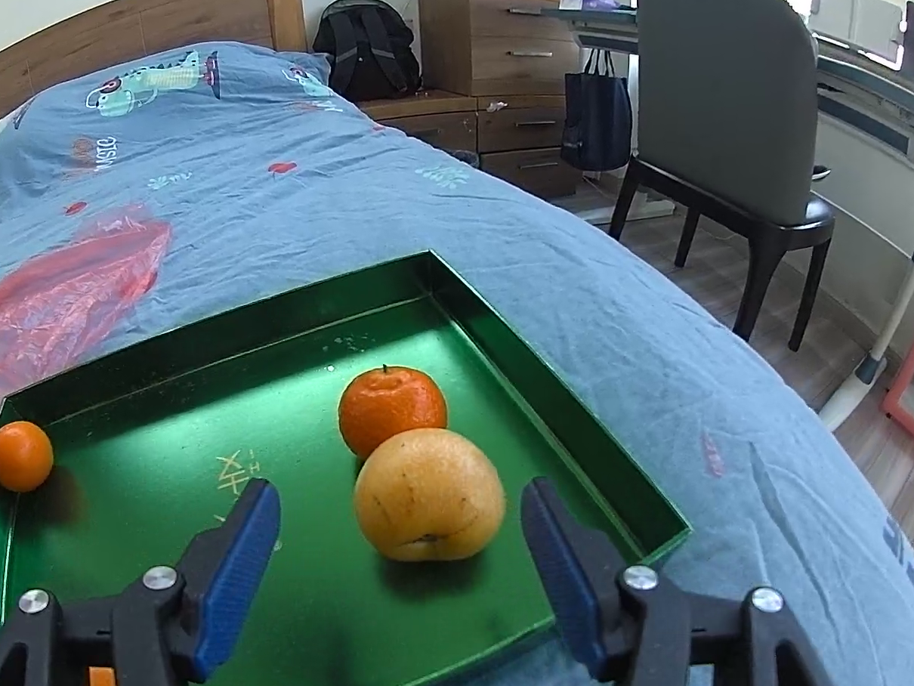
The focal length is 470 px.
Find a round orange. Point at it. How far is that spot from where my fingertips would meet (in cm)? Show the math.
Where the fingertips would meet: pixel (403, 492), depth ≈ 12.9 cm
Round orange: pixel (390, 400), depth ≈ 18.3 cm
Forward = object depth - fingertip depth = 18.3 - 12.9 = 5.4 cm
Right of the fingertips ≈ -0.5 cm
Down from the fingertips ≈ -2.2 cm
Total distance = sqrt(forward^2 + right^2 + down^2) = sqrt(5.4^2 + (-0.5)^2 + (-2.2)^2) = 5.9 cm
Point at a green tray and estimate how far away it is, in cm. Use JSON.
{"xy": [159, 428], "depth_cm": 23.3}
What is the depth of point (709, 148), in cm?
66.6
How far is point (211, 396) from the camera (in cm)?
24.9
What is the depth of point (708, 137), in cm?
65.7
